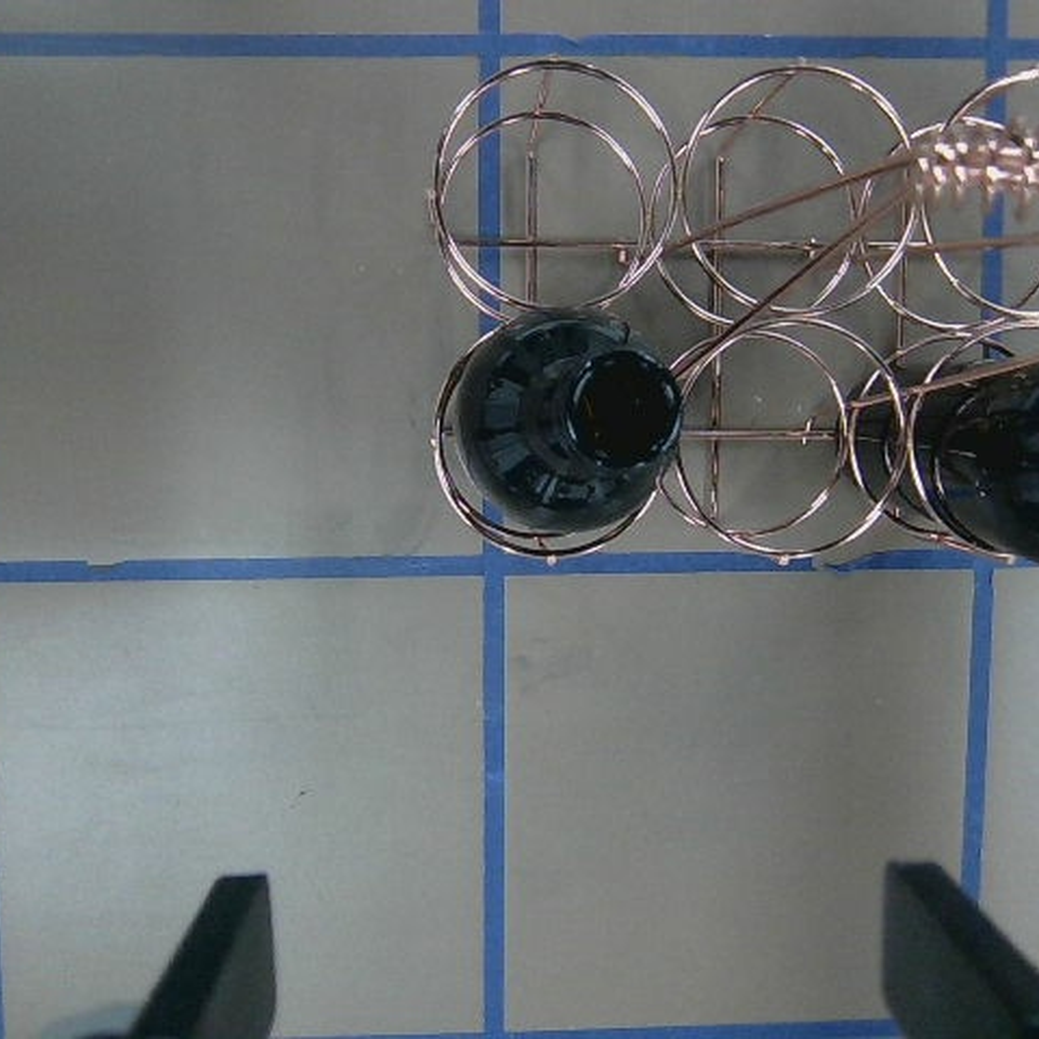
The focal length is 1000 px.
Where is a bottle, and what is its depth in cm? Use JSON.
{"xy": [570, 412], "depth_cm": 21.8}
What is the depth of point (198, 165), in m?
0.454
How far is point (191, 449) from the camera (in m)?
0.466
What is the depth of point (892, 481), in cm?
36.6
